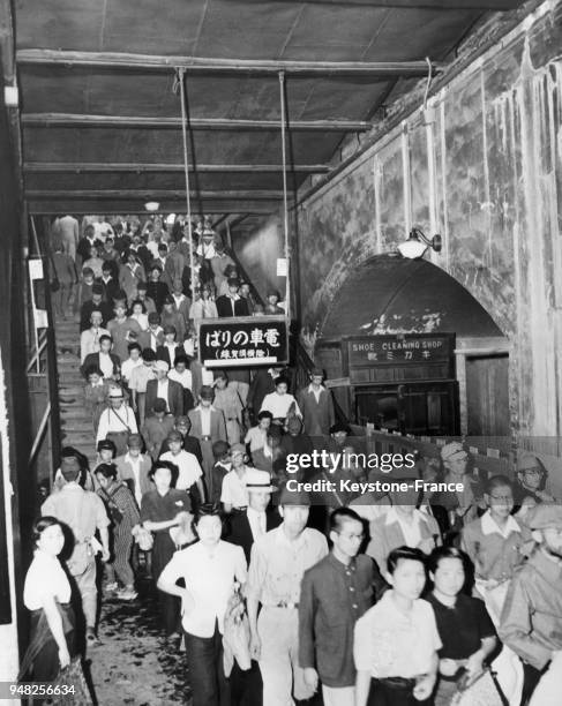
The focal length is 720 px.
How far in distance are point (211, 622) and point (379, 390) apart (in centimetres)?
780

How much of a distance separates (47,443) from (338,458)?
16.2 ft

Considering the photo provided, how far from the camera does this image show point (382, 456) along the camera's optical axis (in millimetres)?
9781

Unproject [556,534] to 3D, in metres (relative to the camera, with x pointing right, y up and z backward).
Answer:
(1.67, -1.10, -4.35)

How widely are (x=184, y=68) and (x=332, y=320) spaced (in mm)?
5819

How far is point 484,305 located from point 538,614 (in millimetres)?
4000

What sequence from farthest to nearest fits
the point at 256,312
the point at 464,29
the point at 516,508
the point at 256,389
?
the point at 256,312 > the point at 256,389 > the point at 464,29 > the point at 516,508

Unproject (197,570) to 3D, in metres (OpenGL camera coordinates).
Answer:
(-0.56, -1.46, -4.82)

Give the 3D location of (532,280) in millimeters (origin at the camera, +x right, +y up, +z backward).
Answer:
(2405, 689, -6844)

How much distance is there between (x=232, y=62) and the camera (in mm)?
8297

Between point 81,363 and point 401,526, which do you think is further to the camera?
point 81,363

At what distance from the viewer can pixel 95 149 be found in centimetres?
1154

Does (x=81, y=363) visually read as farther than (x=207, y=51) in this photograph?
Yes

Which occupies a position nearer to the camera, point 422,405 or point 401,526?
point 401,526

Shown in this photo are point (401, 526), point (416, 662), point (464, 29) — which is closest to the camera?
point (416, 662)

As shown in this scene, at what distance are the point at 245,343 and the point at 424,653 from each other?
514 centimetres

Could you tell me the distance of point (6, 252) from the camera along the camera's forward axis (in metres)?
6.49

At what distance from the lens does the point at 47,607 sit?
5.11m

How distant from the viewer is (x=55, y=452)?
10.7 m

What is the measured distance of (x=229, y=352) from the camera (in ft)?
28.1

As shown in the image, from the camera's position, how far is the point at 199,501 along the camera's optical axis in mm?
8797

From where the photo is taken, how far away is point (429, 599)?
4.12m

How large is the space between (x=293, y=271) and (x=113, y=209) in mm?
3931
